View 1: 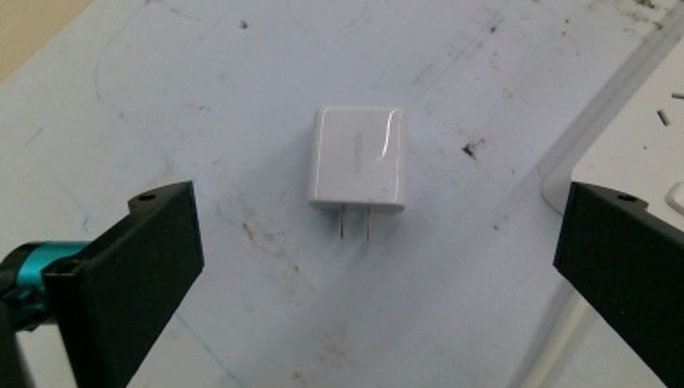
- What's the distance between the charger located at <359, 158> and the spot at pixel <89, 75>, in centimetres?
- Approximately 18.7 cm
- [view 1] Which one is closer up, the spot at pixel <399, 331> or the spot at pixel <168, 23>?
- The spot at pixel <399, 331>
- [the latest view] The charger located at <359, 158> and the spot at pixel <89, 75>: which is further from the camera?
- The spot at pixel <89, 75>
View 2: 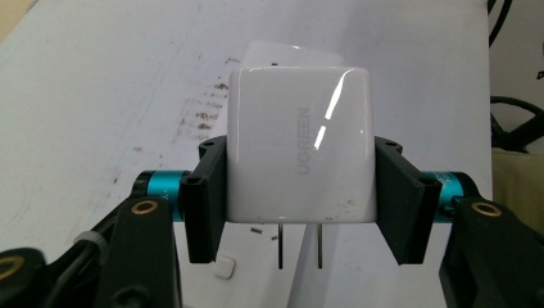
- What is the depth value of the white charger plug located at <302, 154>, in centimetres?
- Approximately 8.4 cm
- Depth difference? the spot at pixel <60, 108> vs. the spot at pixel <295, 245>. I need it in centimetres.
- Approximately 9.0 cm
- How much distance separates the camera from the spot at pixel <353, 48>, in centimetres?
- Approximately 27.8 cm
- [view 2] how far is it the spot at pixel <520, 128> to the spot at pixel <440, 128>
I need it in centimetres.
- Approximately 79.8 cm
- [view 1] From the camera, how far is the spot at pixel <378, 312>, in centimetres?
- Approximately 18.9 cm
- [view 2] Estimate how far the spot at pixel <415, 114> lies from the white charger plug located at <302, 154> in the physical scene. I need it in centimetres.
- Approximately 20.1 cm
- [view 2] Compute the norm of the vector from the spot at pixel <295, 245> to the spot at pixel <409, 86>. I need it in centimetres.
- Approximately 18.3 cm
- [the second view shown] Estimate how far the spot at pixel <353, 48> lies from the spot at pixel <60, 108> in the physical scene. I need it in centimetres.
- Approximately 29.3 cm
